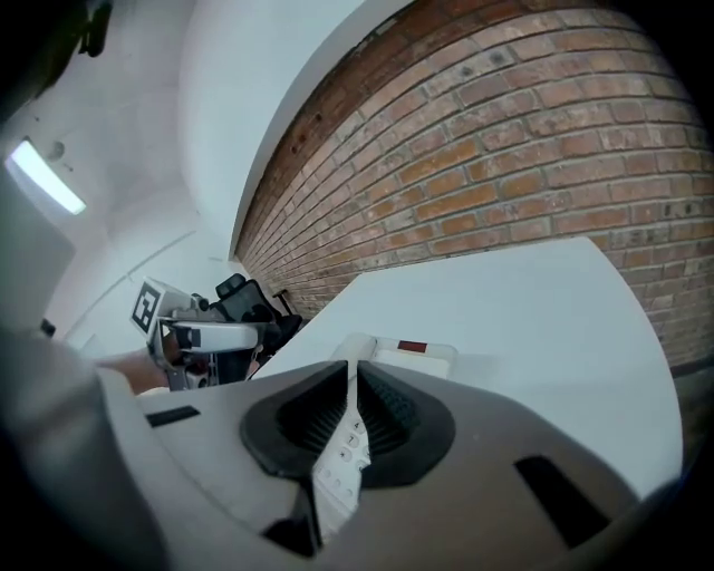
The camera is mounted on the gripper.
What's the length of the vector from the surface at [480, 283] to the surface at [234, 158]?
1150 mm
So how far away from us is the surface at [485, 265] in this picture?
373 mm
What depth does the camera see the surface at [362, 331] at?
435 mm
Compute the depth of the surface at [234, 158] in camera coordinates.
645 mm
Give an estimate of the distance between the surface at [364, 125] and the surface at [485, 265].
529 mm
